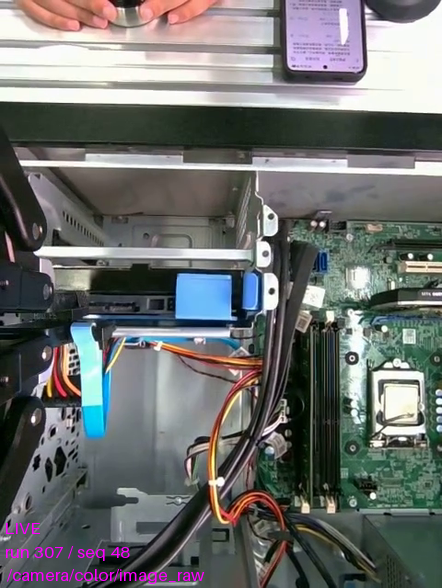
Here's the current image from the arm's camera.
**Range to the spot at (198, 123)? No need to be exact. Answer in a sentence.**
The camera sees the spot at (198, 123) at a depth of 16 centimeters.

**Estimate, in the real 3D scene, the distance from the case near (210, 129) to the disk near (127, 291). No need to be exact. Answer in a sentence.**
The direct distance between the case near (210, 129) and the disk near (127, 291) works out to 8 centimeters.

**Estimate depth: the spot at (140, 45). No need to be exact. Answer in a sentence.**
As far as I can tell, the spot at (140, 45) is 35 centimeters from the camera.

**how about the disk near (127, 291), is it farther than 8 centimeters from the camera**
Yes.

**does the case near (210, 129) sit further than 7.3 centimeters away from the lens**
Yes.

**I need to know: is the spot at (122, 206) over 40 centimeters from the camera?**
No.

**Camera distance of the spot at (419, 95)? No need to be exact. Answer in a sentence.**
The camera is separated from the spot at (419, 95) by 35 centimeters.

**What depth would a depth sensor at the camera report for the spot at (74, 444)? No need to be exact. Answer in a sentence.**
From where the picture was taken, the spot at (74, 444) is about 30 centimeters away.

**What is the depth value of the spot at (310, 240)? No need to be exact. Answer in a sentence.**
Measured from the camera, the spot at (310, 240) is 32 centimeters away.

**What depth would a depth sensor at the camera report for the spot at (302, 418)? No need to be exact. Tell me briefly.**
The scene depth at the spot at (302, 418) is 28 centimeters.

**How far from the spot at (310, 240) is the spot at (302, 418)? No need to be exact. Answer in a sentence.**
The actual distance between the spot at (302, 418) and the spot at (310, 240) is close to 15 centimeters.

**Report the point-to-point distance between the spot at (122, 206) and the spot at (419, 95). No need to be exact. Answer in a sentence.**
A string stretched from the spot at (122, 206) to the spot at (419, 95) would measure 31 centimeters.

